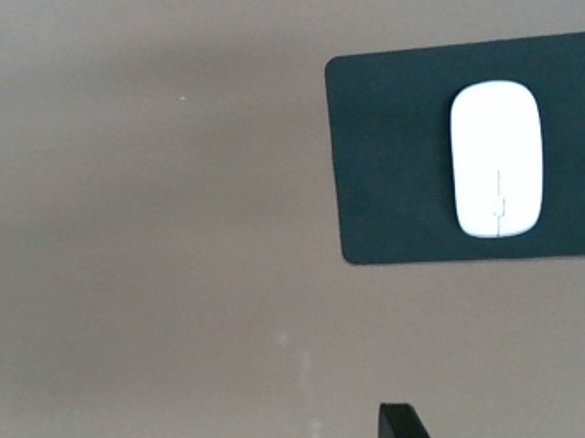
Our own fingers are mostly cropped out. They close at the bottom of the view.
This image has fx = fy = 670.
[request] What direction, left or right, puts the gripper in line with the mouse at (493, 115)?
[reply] right
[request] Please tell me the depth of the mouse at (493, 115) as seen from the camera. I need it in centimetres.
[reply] 45.6
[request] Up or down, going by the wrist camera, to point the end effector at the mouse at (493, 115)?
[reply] up
